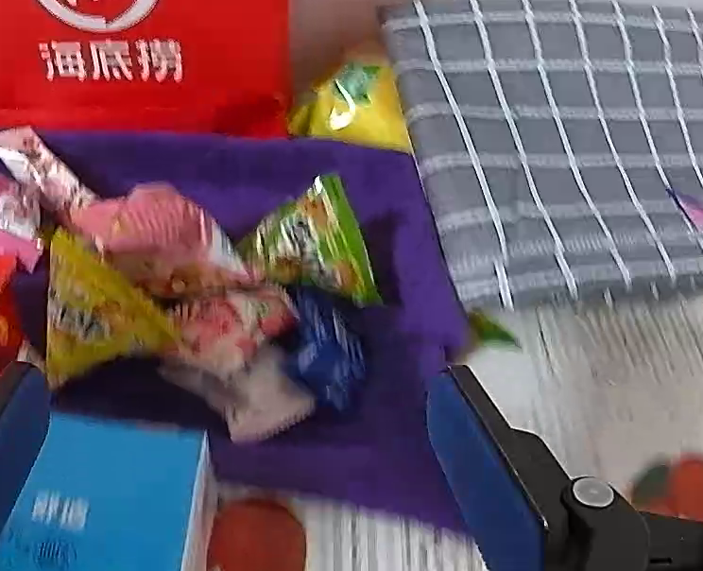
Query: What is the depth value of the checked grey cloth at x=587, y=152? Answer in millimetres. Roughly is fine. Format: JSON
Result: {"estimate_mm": 382}
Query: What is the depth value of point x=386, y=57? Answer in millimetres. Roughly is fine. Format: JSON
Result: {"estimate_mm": 402}
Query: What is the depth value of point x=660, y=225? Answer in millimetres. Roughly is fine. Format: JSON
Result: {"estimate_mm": 363}
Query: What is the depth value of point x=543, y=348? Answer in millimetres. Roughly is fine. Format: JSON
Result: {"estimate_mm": 333}
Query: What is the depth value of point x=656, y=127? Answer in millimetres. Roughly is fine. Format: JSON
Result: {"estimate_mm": 400}
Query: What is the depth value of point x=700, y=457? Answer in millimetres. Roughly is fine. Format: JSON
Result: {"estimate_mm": 294}
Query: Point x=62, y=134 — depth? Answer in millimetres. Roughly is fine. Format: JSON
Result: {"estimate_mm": 349}
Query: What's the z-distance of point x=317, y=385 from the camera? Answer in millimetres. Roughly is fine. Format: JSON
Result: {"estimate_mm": 271}
